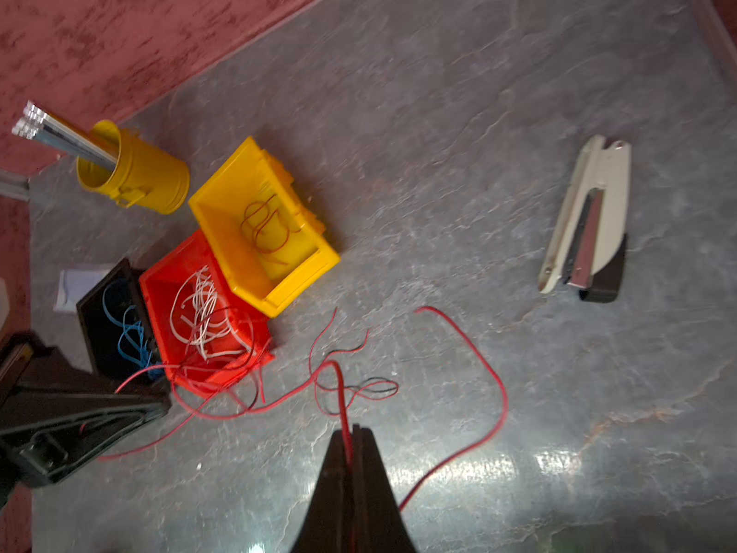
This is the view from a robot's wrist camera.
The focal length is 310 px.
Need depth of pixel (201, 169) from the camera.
~19.7 in
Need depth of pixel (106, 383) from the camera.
~7.5 in
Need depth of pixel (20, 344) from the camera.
~7.7 in
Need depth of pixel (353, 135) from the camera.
~16.9 in
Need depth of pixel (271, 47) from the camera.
~19.1 in
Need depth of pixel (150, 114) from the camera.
~21.6 in
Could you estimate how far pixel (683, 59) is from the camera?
~13.1 in
